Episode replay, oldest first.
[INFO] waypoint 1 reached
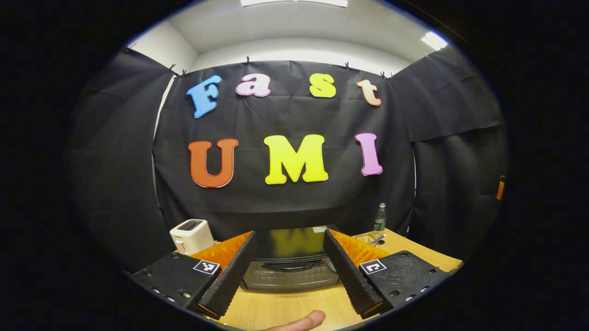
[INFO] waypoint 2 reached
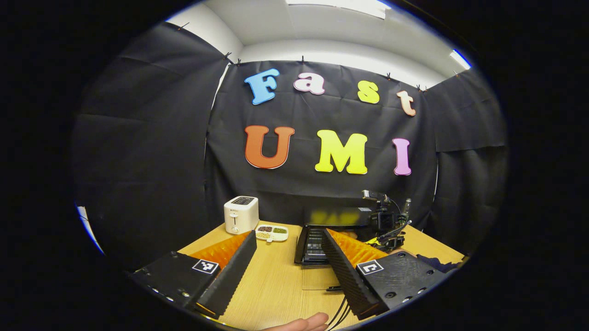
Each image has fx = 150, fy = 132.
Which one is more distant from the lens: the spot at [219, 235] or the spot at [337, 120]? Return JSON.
{"answer": "spot at [337, 120]"}
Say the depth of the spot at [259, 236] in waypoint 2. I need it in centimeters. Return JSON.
{"answer_cm": 53.0}
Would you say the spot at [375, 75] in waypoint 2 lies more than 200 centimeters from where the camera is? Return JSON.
{"answer": false}
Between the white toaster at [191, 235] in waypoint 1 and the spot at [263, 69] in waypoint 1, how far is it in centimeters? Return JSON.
{"answer_cm": 113.4}
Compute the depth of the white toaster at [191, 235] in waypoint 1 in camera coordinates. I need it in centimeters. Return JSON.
{"answer_cm": 38.8}
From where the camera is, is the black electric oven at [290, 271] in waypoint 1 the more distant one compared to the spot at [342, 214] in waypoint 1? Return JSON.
{"answer": false}
